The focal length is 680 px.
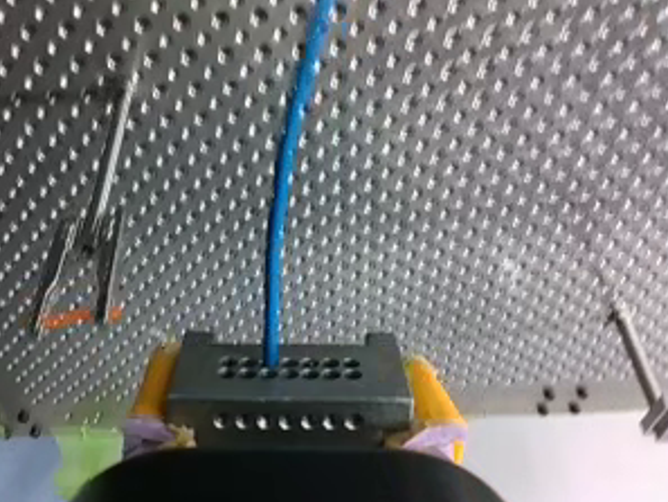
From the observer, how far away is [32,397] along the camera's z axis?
2.003ft

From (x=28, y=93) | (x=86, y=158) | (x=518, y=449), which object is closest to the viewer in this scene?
(x=28, y=93)

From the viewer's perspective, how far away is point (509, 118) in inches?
16.07

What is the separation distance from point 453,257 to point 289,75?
19.4 centimetres

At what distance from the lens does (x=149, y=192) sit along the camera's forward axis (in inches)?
17.01

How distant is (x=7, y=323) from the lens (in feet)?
1.725

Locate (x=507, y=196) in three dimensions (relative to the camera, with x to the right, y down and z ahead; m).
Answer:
(0.112, -0.035, 0.455)

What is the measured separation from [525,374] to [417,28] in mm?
365

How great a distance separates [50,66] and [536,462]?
1.008 metres

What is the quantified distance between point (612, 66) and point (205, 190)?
0.806 feet

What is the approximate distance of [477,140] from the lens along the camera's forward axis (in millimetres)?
418

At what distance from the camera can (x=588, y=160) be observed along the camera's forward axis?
1.431ft

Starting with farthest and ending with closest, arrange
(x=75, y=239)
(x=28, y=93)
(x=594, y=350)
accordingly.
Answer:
(x=594, y=350) → (x=28, y=93) → (x=75, y=239)

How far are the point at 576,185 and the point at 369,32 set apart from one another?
0.585 ft

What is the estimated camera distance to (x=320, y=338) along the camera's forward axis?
1.847 ft

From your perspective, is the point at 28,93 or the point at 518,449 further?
the point at 518,449

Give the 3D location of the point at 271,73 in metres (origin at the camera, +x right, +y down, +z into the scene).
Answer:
(-0.035, -0.097, 0.374)

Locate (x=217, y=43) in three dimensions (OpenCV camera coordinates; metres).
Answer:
(-0.062, -0.109, 0.359)

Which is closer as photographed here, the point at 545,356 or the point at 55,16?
the point at 55,16

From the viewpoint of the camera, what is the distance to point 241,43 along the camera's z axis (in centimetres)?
36.0

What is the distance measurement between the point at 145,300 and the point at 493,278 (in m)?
0.265

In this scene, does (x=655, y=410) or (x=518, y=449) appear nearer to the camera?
(x=655, y=410)

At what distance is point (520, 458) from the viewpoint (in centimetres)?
113.1
